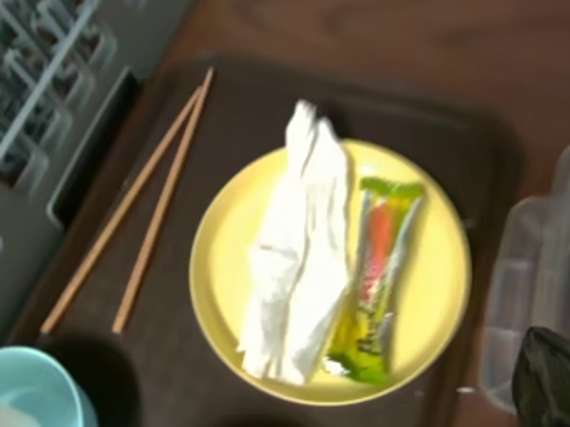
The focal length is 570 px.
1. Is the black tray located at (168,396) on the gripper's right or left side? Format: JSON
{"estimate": "left"}
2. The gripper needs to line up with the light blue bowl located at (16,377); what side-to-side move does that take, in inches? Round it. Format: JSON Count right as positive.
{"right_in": -6}
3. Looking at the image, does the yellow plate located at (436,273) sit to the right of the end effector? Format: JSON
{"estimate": true}
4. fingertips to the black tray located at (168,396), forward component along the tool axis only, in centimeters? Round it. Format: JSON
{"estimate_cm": 21}
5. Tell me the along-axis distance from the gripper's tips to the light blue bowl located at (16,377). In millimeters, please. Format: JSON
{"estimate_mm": 221}
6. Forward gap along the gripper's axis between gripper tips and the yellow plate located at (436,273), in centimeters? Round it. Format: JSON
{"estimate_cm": 24}
